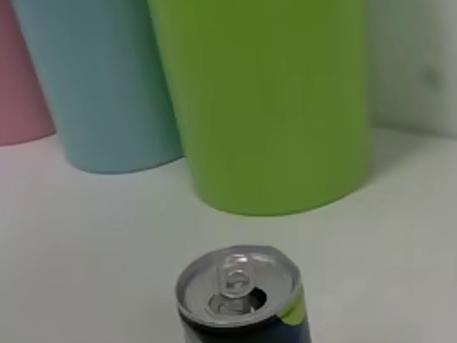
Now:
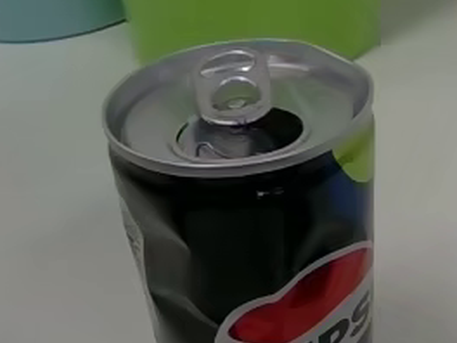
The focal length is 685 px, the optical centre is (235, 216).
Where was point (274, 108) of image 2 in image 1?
[255, 287]
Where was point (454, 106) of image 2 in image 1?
[413, 233]
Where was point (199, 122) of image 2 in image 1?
[220, 294]
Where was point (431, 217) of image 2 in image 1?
[382, 318]
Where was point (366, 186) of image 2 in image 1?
[299, 325]
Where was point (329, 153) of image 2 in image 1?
[276, 314]
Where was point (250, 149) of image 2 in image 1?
[241, 310]
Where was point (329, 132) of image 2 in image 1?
[277, 303]
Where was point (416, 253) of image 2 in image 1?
out of view
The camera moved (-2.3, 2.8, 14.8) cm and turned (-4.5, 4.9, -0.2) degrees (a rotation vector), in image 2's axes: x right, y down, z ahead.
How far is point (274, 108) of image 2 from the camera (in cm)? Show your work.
Same point in image 1: (255, 287)
Lens distortion: small
Without the rotation = (255, 287) rotated by (4.5, -4.9, 0.2) degrees = (196, 233)
Shift in y = 233 - 108 = 125 px
Pixels from centre = 233 - 216 = 17 px
Depth = (focal length × move down - pixels from centre × move ahead) / shift = (685 × 2.8 - 17 × 14.8) / 125 = (1918 - 251.6) / 125 = 1666.4 / 125 = 13.3 cm
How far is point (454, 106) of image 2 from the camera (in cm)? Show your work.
Same point in image 1: (413, 233)
Lens distortion: small
Without the rotation = (413, 233) rotated by (4.5, -4.9, 0.2) degrees = (352, 180)
Shift in x = 352 - 454 = -102 px
Pixels from centre = 352 - 235 = 117 px
Depth = (focal length × move right - pixels from centre × move ahead) / shift = (685 × (-2.3) - 117 × 14.8) / (-102) = (-1575.5 - 1731.6) / (-102) = -3307.1 / (-102) = 32.4 cm
